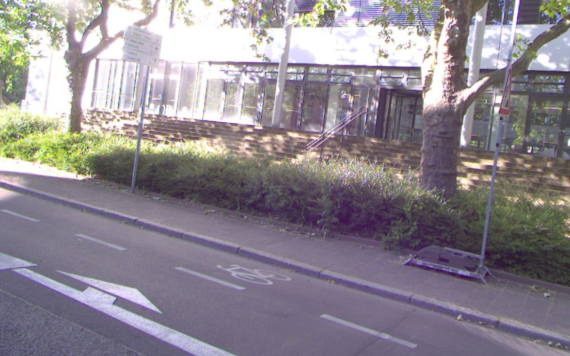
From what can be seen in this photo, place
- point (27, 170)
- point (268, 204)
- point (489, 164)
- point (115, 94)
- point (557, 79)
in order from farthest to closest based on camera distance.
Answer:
point (115, 94) > point (557, 79) > point (489, 164) > point (27, 170) > point (268, 204)

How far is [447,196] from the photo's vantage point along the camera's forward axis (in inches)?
340

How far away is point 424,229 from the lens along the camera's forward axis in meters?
8.21

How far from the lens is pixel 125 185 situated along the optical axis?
12.0 m

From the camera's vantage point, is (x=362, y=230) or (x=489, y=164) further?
(x=489, y=164)

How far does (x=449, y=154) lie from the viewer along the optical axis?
8622 mm

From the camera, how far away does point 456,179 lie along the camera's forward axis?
876 centimetres

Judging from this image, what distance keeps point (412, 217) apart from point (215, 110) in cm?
2144

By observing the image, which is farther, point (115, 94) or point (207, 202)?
point (115, 94)

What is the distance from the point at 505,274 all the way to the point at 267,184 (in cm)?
438

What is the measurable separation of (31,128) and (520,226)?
14.1 m

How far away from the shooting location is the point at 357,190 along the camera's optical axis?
29.1 feet

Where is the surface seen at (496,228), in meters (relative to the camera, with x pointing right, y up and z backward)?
(3.26, -0.75, -7.88)

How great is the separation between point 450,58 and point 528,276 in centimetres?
357

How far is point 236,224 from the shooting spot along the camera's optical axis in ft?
30.9

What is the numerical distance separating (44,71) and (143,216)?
102 feet

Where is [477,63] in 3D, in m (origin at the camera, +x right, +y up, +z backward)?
(6.27, 3.59, -16.33)

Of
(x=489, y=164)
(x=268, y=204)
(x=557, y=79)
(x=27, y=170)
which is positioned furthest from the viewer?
(x=557, y=79)

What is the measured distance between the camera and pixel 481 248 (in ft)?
25.3

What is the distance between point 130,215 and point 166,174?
242 cm

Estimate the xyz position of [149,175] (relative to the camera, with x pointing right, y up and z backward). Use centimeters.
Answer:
(-305, 5, -1155)

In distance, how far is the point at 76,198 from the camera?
10.1 m

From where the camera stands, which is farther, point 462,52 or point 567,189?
point 567,189
